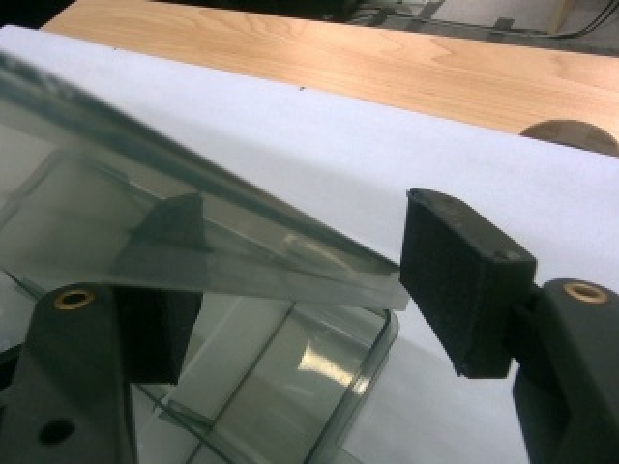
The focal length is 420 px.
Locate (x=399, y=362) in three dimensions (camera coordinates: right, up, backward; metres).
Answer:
(0.035, -0.051, -0.168)

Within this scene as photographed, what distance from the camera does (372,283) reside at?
11.5 cm

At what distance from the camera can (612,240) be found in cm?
18.1

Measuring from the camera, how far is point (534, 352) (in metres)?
0.076

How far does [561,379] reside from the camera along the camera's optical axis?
0.216ft

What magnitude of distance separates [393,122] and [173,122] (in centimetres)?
14.8

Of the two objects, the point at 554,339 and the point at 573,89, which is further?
the point at 573,89

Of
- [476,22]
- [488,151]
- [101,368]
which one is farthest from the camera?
[476,22]

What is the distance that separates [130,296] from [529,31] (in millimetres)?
1586

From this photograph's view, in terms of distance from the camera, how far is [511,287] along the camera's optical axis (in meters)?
0.080

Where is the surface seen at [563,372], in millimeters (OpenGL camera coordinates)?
(38, -21, -66)

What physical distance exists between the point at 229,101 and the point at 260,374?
0.188 m

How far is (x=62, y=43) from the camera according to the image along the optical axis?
39.2 cm

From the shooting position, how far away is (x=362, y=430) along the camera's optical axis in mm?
156

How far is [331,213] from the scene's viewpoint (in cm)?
21.3

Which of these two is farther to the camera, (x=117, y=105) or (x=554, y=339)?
(x=117, y=105)

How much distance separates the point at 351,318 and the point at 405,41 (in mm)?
231
